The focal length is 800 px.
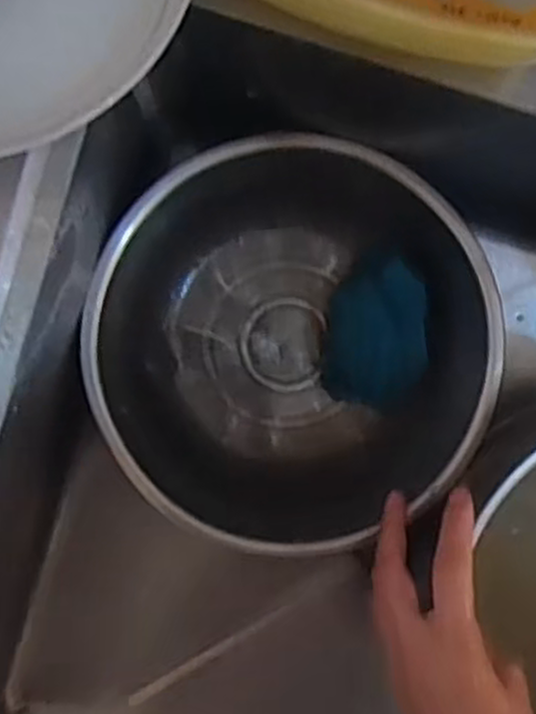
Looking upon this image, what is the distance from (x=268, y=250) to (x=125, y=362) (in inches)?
4.72

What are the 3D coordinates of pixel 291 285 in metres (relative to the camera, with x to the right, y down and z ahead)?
(0.016, -0.048, 0.537)

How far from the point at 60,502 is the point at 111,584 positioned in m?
0.063

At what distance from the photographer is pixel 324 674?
55.4 centimetres

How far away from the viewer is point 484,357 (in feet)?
1.578

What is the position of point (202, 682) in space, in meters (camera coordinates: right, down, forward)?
(-0.044, 0.218, 0.539)

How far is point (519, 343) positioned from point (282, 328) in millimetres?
165

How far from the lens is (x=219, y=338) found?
530 millimetres

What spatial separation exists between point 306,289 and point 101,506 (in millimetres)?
195

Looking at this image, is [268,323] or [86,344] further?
[268,323]

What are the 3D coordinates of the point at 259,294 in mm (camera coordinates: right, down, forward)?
(-6, -42, 535)

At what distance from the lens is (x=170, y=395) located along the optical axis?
1.707 feet

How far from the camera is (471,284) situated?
479 millimetres

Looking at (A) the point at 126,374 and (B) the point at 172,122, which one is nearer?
(B) the point at 172,122

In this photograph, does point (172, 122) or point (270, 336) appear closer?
point (172, 122)

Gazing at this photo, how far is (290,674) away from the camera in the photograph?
21.68 inches

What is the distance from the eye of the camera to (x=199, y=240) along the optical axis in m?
0.521

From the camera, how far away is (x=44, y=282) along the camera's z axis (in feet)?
1.114

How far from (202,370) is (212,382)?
10 millimetres

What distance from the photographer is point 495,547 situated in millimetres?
451

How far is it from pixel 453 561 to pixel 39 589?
0.268 meters
